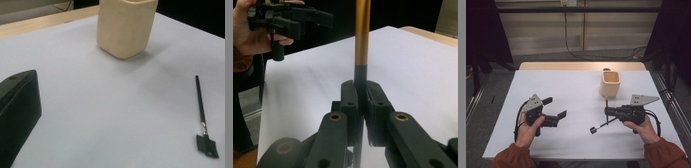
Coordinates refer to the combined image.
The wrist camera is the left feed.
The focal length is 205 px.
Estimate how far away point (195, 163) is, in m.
0.224
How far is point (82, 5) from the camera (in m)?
1.387
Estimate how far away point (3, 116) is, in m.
0.063
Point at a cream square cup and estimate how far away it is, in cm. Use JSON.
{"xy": [126, 22], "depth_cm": 33.1}
